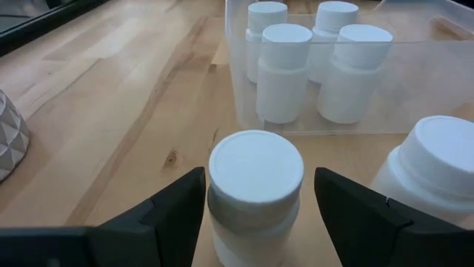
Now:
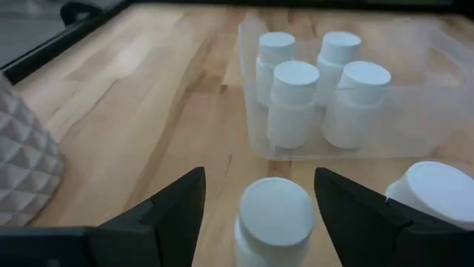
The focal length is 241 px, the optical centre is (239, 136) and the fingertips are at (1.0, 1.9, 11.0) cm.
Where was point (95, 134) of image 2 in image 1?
[68, 111]
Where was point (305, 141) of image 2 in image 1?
[298, 115]
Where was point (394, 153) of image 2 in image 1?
[394, 129]
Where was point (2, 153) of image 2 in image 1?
out of view
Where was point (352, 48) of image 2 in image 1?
[349, 15]
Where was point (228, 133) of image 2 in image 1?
[214, 110]
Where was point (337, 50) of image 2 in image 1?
[332, 17]
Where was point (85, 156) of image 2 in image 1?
[55, 132]
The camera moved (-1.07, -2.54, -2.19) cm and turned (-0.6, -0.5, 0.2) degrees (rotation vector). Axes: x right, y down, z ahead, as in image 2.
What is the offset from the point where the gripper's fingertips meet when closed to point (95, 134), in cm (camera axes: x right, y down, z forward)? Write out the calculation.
In image 1: (68, 111)
Lens distortion: small
With the camera's turn undone = (68, 111) rotated by (0.6, 0.5, -0.2) degrees = (71, 109)
Disparity in y = 109 - 134 = -25 px
Pixels from centre = 109 - 136 = -27 px
Depth = (focal length * move down - pixels from centre * move ahead) / disparity = (241 * (-2.54) - (-27) * (-2.19)) / (-25) = (-612.14 - 59.13) / (-25) = -671.27 / (-25) = 26.9 cm
Right of the camera: about -16.3 cm
Down from the camera: about -0.2 cm
Offset = (right, down, depth) - fingertips = (-16.3, -0.2, 26.9) - (1.0, 1.9, 11.0) = (-17.3, -2.1, 15.9) cm
If I closed now, would that point be between the fingertips? no
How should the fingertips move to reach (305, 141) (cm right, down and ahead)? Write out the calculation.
In image 1: (298, 115)
Lens distortion: small
With the camera's turn undone = (298, 115) rotated by (0.6, 0.5, -0.2) degrees = (300, 112)
Disparity in y = 112 - 141 = -29 px
Pixels from centre = 112 - 136 = -24 px
Depth = (focal length * move down - pixels from centre * move ahead) / disparity = (241 * (-2.54) - (-24) * (-2.19)) / (-29) = (-612.14 - 52.56) / (-29) = -664.7 / (-29) = 22.9 cm
Right of the camera = (x - centre x) * depth / focal length = (305 - 239) * 22.9 / 241 = 6.3 cm
Down from the camera = (y - centre y) * depth / focal length = (141 - 136) * 22.9 / 241 = 0.5 cm
Offset = (right, down, depth) - fingertips = (6.3, 0.5, 22.9) - (1.0, 1.9, 11.0) = (5.3, -1.4, 11.9) cm
If I closed now, would that point be between the fingertips? no
